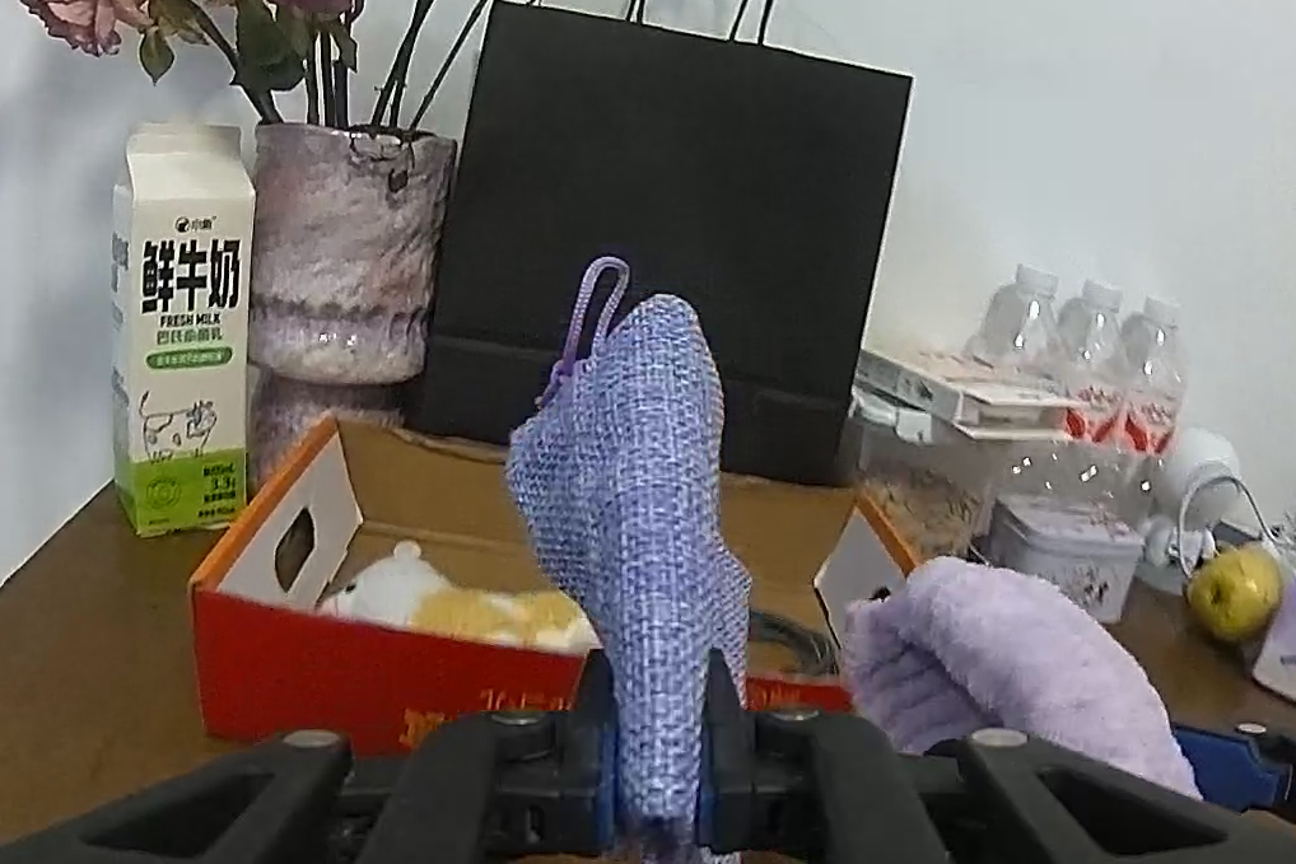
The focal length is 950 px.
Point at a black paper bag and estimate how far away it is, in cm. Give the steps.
Pixel: (735, 173)
Edge pixels: (448, 210), (869, 292)
Apparent size = √((869 − 448)² + (292 − 210)²) = 429 px
Real size ≈ 25.2 cm
Depth = focal length × real size / apparent size = 950 × 25.2 / 429 = 55.8 cm
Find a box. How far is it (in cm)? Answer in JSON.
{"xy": [359, 489], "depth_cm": 55.8}
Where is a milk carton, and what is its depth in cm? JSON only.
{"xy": [183, 190], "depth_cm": 46.0}
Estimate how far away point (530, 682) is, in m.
0.35
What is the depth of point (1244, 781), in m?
0.17
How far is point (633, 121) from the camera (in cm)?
52.6
